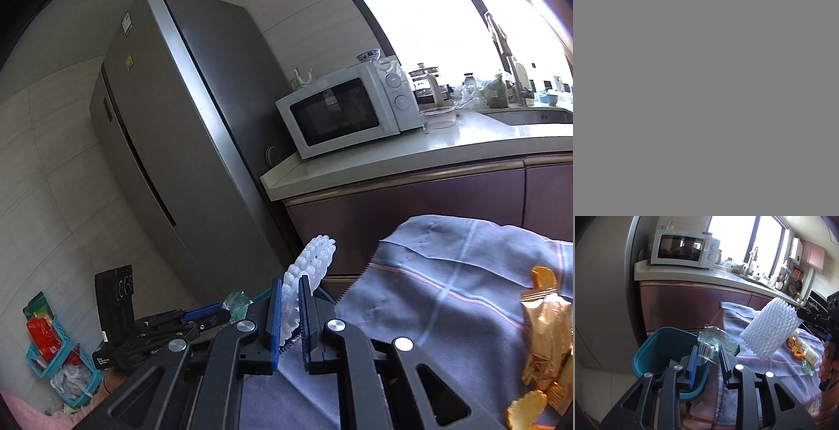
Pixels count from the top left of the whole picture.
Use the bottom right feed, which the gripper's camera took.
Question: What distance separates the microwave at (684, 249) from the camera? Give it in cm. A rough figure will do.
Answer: Approximately 52 centimeters

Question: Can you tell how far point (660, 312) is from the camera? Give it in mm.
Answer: Approximately 527 millimeters

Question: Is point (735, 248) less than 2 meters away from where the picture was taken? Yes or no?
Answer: Yes

